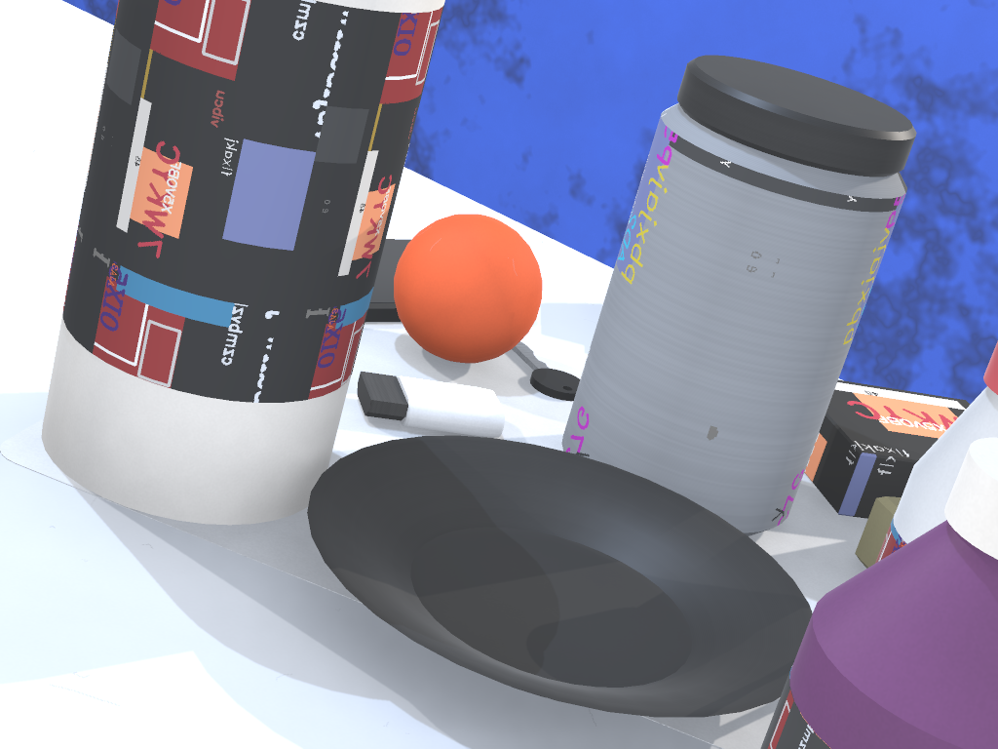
Q: What's the distance to the jar seen at <741, 285> from the camera position (cm)?
A: 54.0 cm
Q: What's the depth of the point at <587, 738> in this frame (cm)?
A: 45.1 cm
Q: Give me the depth of the key seen at <548, 376>. Measure in cm.
A: 66.9 cm
Q: I need the actual distance from the key seen at <548, 376> to the ball seen at <468, 288>, not the on-screen one. Measure in cm.
A: 5.7 cm
Q: What is the depth separation between the plate seen at <559, 575> and the ball seen at <468, 288>, the farther of the two (cm)?
A: 11.2 cm
Q: What's the camera depth reading for the point at <530, 225> (cm)?
A: 124.1 cm
